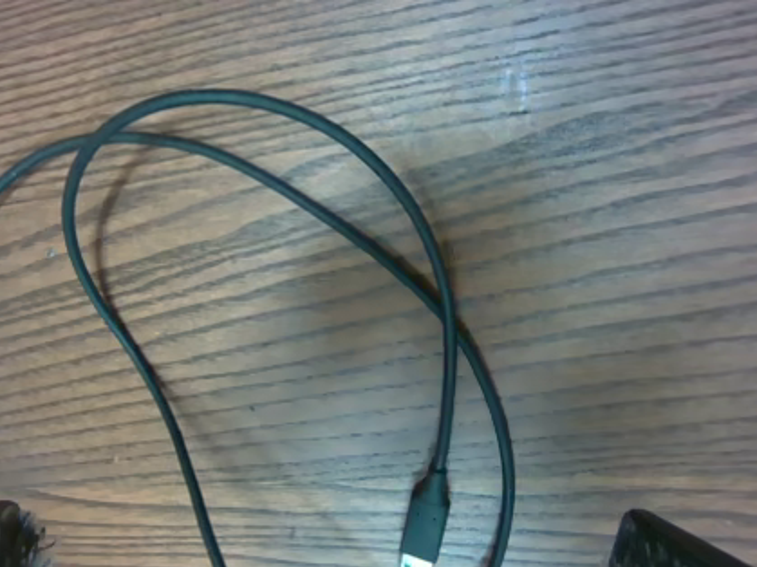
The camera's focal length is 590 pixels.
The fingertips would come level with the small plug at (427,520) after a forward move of 3.6 inches.
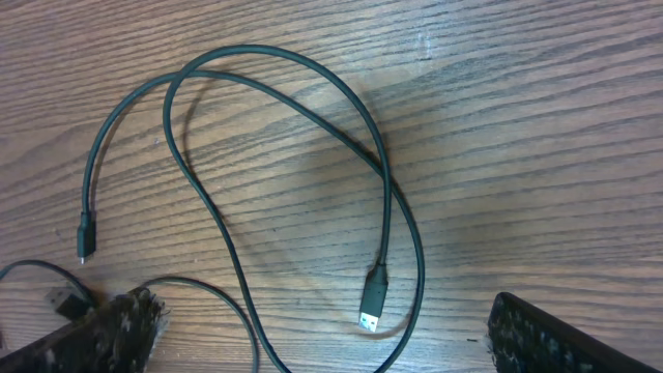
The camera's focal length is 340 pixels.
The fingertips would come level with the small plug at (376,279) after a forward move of 3.8 inches.
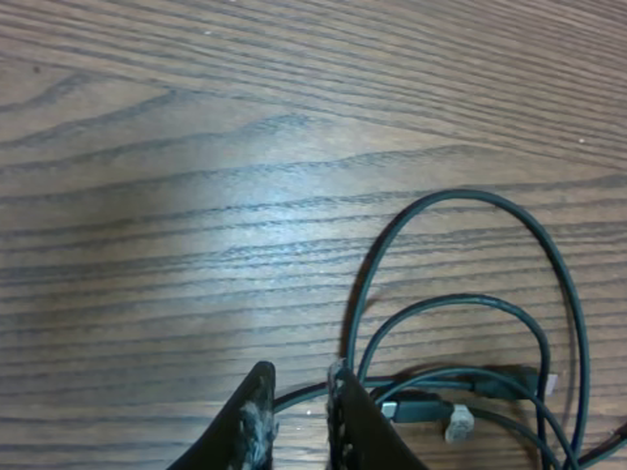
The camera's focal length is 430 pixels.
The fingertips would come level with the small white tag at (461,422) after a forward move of 2.4 inches.
